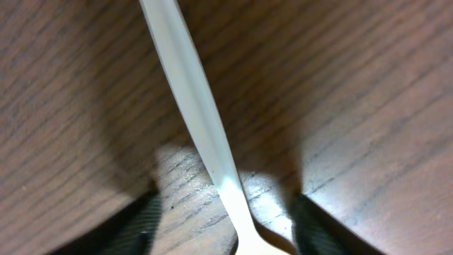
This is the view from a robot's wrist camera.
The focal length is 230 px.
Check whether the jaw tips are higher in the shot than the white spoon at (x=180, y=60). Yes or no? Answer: no
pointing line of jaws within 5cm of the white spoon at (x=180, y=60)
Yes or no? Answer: no
